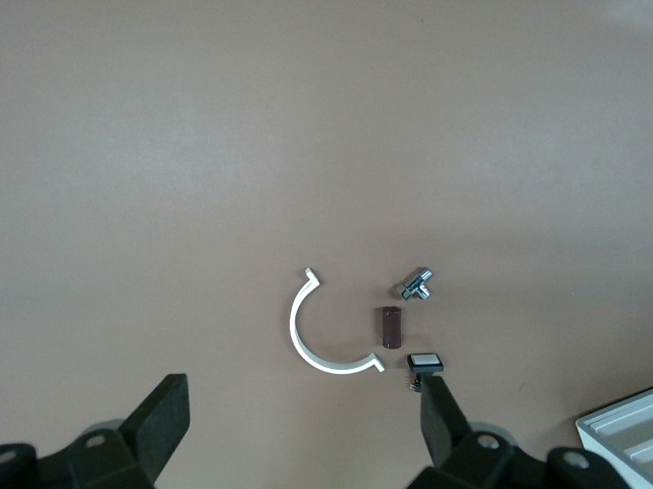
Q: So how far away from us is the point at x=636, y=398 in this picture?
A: 0.659 m
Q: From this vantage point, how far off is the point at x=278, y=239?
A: 0.607 m
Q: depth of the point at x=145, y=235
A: 0.597 m
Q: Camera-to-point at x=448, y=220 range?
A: 0.614 m
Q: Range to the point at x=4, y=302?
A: 0.601 m
